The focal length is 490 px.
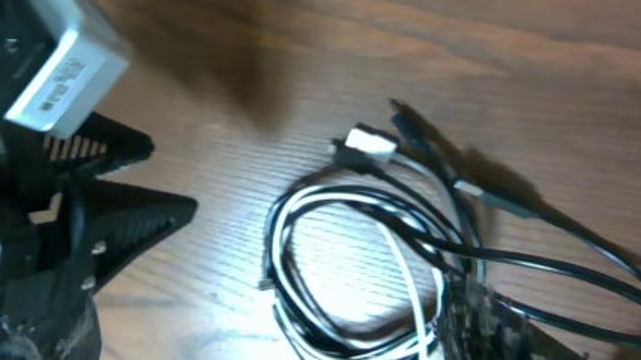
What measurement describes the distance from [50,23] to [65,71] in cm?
1.4

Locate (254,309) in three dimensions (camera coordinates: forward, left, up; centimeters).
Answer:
(32.4, 4.5, -8.6)

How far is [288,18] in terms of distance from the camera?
281 mm

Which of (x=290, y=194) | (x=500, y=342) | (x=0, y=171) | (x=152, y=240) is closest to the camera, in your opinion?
(x=500, y=342)

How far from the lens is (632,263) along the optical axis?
0.871 ft

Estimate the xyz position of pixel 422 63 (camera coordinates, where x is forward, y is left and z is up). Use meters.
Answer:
(0.270, -0.054, 0.063)

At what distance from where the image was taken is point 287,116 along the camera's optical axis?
0.293 m

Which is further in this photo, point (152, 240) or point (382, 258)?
point (382, 258)

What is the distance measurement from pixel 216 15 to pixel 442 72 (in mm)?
137

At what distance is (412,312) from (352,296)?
0.036m

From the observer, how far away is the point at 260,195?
1.007 ft

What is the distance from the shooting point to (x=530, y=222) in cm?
27.3

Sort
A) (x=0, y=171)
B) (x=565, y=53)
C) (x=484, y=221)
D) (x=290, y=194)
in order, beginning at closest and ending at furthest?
(x=0, y=171) < (x=565, y=53) < (x=484, y=221) < (x=290, y=194)

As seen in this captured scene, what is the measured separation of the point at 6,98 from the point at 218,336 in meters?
0.245

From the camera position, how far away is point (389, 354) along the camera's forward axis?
30.5 cm

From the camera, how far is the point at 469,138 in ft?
0.892

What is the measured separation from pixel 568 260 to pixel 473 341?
0.205 meters

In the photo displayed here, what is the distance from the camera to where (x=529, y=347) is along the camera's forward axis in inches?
3.06

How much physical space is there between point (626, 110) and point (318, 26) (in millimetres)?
159

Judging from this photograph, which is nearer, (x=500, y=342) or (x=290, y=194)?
(x=500, y=342)

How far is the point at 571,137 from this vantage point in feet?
0.855

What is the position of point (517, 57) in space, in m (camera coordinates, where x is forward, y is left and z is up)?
(0.259, -0.098, 0.062)

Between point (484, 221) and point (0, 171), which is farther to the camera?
point (484, 221)
